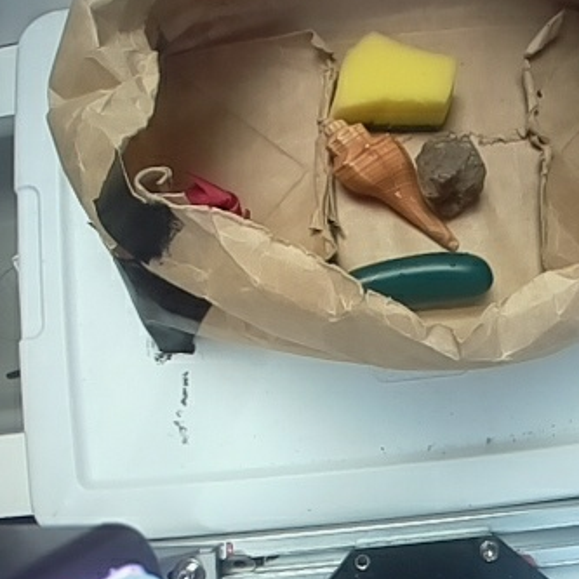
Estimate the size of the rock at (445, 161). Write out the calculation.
True span ≈ 3.6 cm
Endpoints: (433, 137), (467, 206)
Span in pixels = √((467 − 433)² + (206 − 137)²) = 77 px
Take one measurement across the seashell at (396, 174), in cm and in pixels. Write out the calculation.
True span ≈ 2.4 cm
Endpoints: (381, 201), (408, 156)
Span in pixels = √((408 − 381)² + (201 − 156)²) = 52 px
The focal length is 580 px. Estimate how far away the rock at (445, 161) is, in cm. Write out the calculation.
Depth = focal length × true span / span in pixels = 580 × 3.6 / 77 = 27.1 cm
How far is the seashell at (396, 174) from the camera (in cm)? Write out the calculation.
Depth = focal length × true span / span in pixels = 580 × 2.4 / 52 = 26.8 cm
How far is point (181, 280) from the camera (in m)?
0.188
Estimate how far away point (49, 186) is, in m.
0.304
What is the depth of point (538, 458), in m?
0.282
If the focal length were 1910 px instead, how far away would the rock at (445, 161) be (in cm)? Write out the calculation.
Depth = focal length × true span / span in pixels = 1910 × 3.6 / 77 = 89.3 cm
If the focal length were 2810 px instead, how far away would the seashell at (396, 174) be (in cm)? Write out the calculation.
Depth = focal length × true span / span in pixels = 2810 × 2.4 / 52 = 129.7 cm
